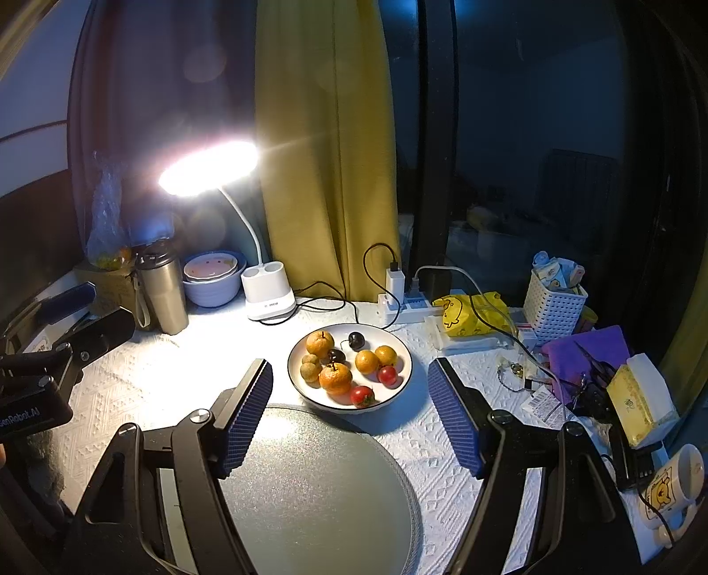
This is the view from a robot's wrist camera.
Prompt: Which is the closer of the two, the spot at (279, 107) or the spot at (571, 187)?
Response: The spot at (279, 107), by the look of it.

Prompt: Which is the closer of the two, the spot at (274, 177) or the spot at (450, 218)?
Response: The spot at (274, 177), by the look of it.

Prompt: Which is the closer of the two, the spot at (296, 236) or the spot at (252, 421)?
Response: The spot at (252, 421), by the look of it.

Prompt: I need the actual distance from the power strip near (407, 305) to the spot at (188, 300), not the on-screen one. Measure in millimeters.
Response: I'd say 483 millimeters.

Prompt: Please verify whether the lens is less than 1000 millimeters from the power strip near (407, 305).
Response: Yes.

Prompt: Estimate the camera's range to the spot at (188, 300). Measure in millimeters.
Response: I'd estimate 549 millimeters.

Prompt: Determine the distance from the spot at (450, 218) to the spot at (296, 236). Measure in millimeters.
Response: roughly 310 millimeters

